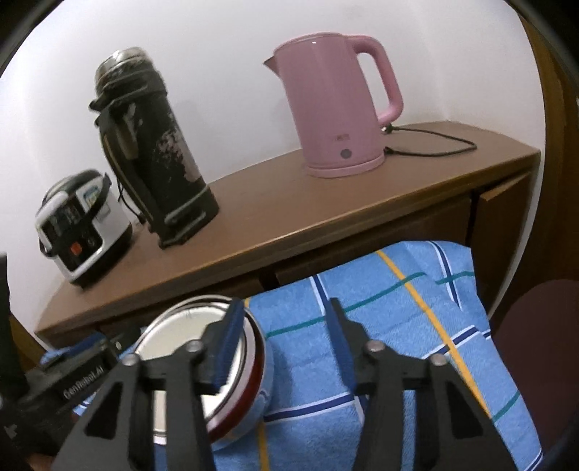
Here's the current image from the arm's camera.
Measured in 3D, the distance from pixel [307, 275] to pixel [155, 191] is 23.6 centimetres.
Pixel [262, 396] sits 10.5 centimetres from the camera.
The distance from the camera to pixel [126, 295] is 24.9 centimetres.
From pixel [126, 295] to pixel [302, 424] it is 27.1 centimetres.
In camera coordinates, pixel [426, 351] has a depth of 13.1 centimetres.
The estimated depth of pixel [331, 248] from the camera is 25.3 centimetres.
